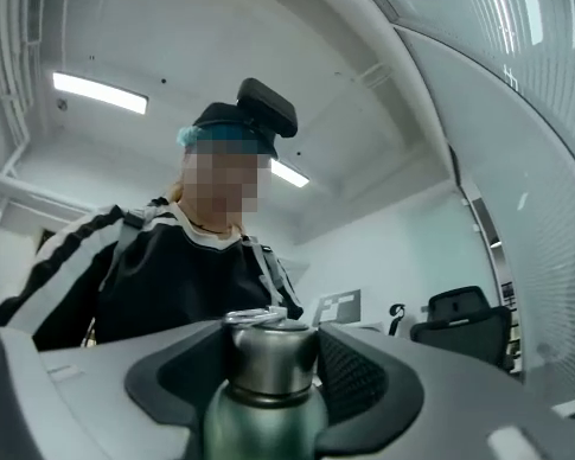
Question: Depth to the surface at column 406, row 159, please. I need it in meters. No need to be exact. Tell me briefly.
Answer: Looks like 2.5 m.

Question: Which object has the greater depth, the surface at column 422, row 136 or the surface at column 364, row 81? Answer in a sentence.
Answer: I think the surface at column 422, row 136.

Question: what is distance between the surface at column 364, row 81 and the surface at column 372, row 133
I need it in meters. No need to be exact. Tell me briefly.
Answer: Just about 0.8 m.

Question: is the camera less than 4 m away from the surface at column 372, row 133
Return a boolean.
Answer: true

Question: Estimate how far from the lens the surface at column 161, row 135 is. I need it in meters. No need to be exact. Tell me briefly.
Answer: 2.3 m or so.

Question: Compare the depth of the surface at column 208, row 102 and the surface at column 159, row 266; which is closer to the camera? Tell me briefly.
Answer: Should be the surface at column 159, row 266.

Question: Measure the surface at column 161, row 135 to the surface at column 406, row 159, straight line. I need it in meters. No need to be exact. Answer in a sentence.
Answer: It's about 3.9 m.

